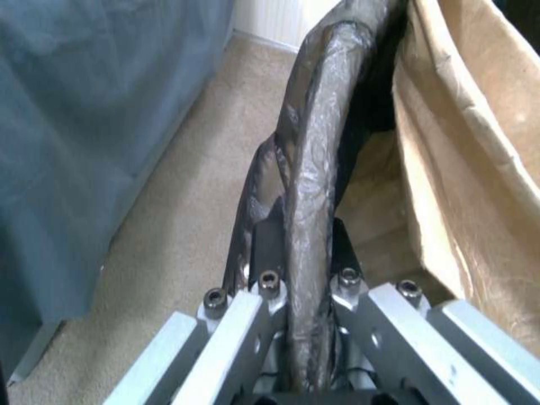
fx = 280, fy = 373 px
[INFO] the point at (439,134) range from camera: 0.13 metres
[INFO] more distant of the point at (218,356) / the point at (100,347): the point at (100,347)
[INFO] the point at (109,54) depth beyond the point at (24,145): 0.05 metres
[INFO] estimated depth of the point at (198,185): 0.47 metres
